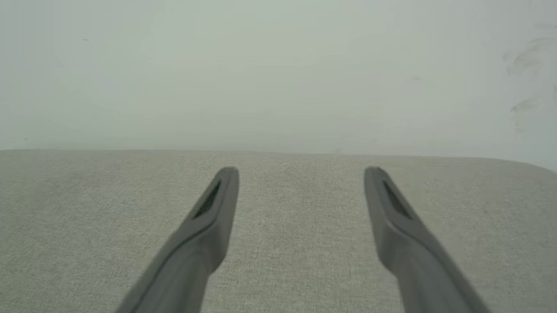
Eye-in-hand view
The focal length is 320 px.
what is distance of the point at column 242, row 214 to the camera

36.5 cm from the camera.

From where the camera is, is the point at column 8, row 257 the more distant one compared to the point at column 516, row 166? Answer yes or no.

No.

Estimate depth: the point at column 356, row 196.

38.3 cm.

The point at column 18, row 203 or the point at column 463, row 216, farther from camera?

That's the point at column 18, row 203.

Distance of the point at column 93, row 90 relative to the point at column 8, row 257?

About 46.1 cm apart.

